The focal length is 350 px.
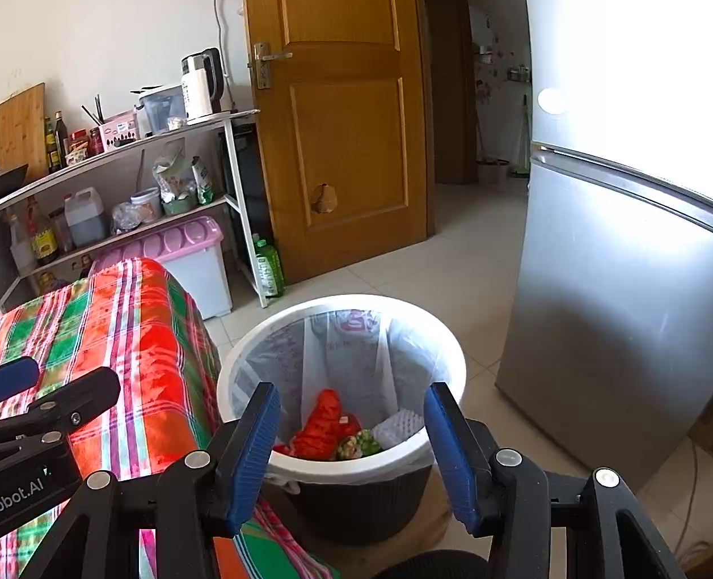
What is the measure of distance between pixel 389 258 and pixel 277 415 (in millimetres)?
1506

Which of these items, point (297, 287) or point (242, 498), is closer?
point (242, 498)

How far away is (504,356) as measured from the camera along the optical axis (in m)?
0.769

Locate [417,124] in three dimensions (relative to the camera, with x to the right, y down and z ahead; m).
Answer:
(0.276, -0.747, 1.442)

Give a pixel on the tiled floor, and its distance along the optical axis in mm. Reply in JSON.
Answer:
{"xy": [465, 275], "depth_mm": 1424}

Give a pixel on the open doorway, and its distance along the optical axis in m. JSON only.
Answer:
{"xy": [494, 93], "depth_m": 2.750}

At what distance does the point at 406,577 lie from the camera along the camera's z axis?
19.6cm

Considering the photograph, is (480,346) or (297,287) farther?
(297,287)

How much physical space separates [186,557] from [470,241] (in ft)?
5.935

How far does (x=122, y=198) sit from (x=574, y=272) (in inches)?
61.91

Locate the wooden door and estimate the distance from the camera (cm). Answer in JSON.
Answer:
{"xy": [345, 122], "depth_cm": 127.5}

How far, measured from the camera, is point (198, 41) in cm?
111.0

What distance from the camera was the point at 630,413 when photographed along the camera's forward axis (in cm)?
46.3

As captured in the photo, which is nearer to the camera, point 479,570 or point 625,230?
point 479,570

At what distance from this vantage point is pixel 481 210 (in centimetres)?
215.6

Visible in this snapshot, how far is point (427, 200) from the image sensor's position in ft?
5.412

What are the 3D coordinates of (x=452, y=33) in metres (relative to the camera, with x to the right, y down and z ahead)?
(0.774, -2.062, 2.171)

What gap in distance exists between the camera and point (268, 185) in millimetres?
1234

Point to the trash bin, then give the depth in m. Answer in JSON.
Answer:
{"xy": [261, 343], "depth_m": 0.387}

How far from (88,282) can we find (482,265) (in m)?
1.459

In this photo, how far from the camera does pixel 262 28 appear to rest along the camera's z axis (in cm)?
94.8
